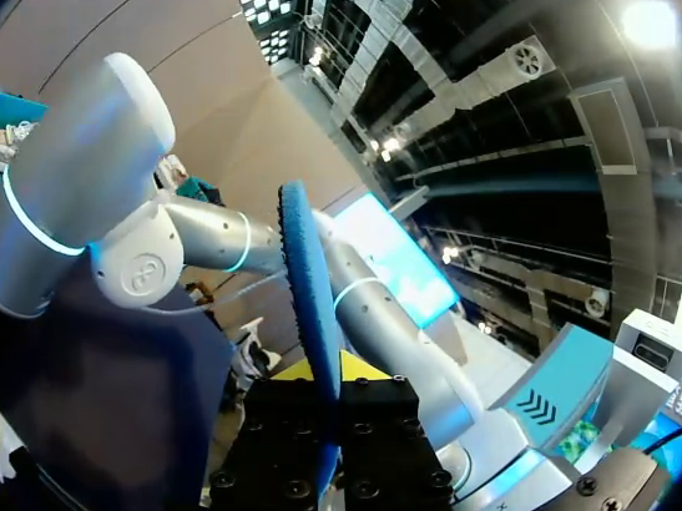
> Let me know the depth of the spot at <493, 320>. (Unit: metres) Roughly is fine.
7.53
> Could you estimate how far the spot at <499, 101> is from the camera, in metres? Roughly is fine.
3.93
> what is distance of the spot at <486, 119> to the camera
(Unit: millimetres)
4495
